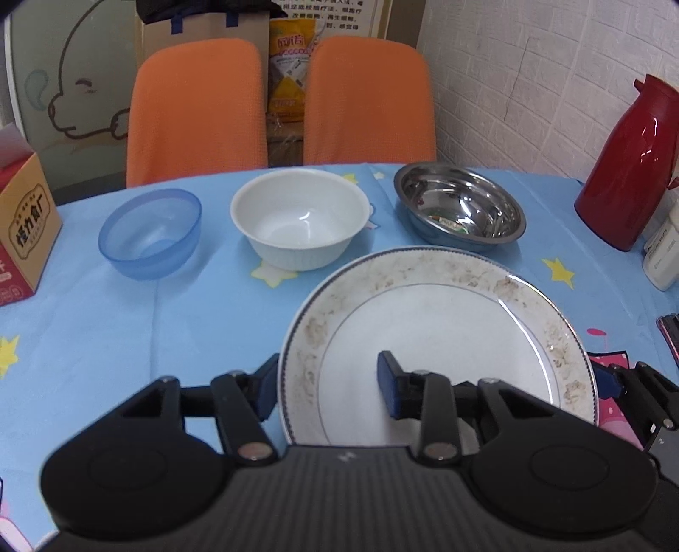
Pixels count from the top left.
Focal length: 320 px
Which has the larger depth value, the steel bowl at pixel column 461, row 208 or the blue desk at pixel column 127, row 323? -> the steel bowl
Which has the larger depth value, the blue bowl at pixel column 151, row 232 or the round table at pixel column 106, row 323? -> the blue bowl
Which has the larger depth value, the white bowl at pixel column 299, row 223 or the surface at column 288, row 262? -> the white bowl at pixel column 299, row 223
